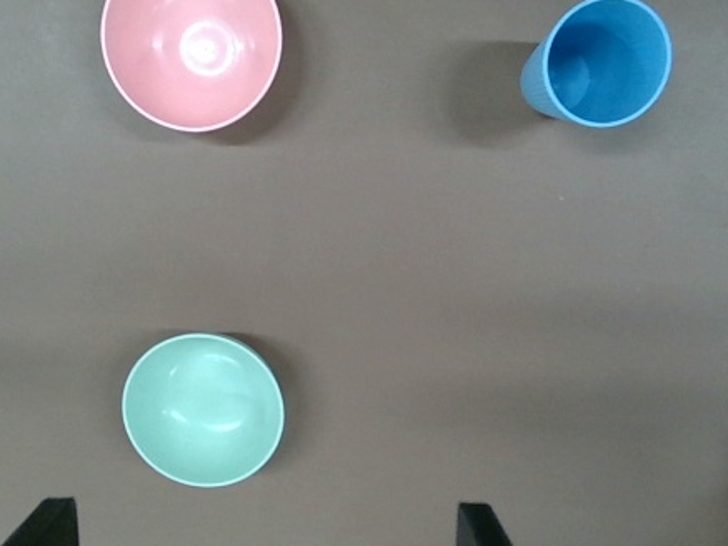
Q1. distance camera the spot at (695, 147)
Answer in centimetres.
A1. 55.0 centimetres

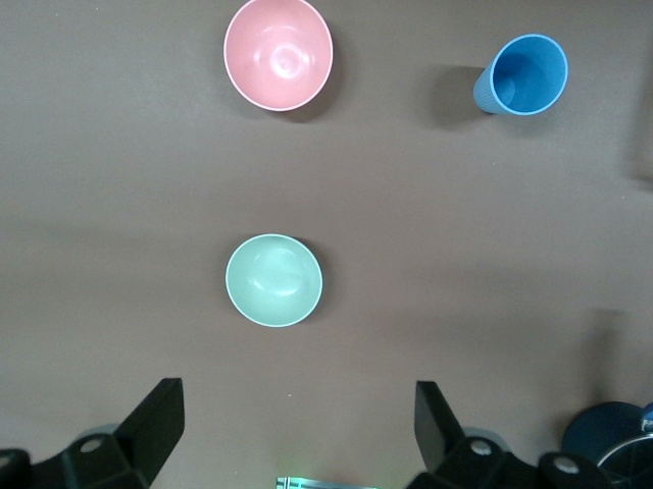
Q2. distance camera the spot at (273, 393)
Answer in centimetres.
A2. 64.6 centimetres

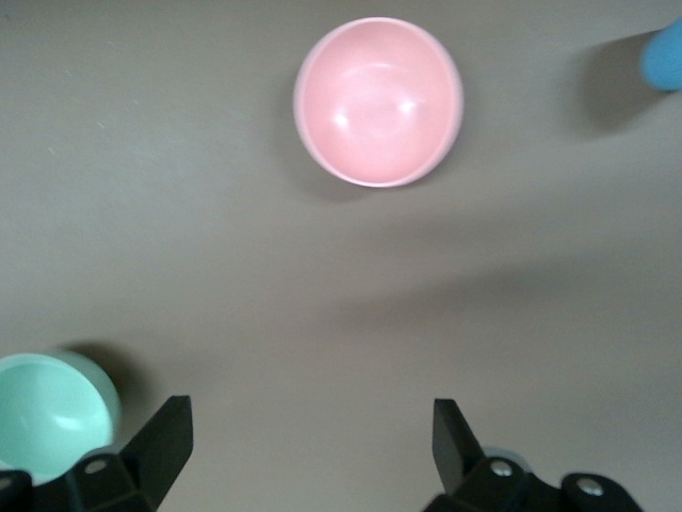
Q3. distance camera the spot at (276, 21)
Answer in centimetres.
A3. 38.0 centimetres

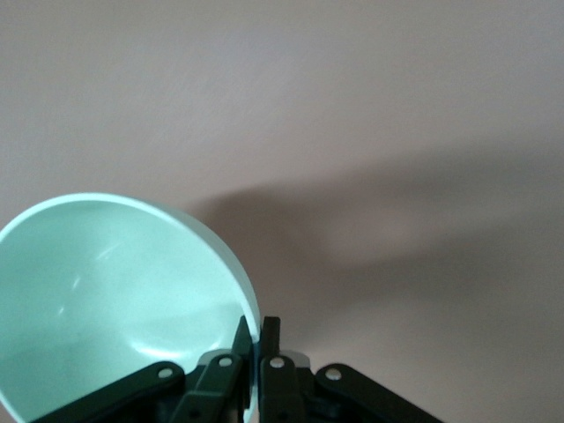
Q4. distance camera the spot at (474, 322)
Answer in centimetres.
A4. 25.3 centimetres

